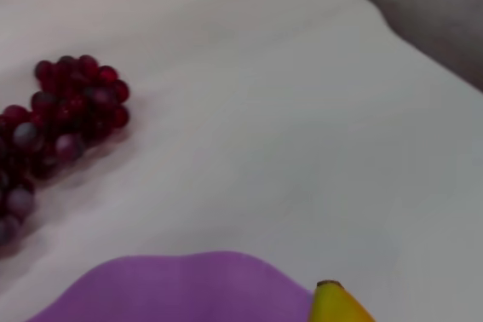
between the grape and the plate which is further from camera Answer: The grape.
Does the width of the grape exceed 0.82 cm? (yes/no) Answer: Yes.
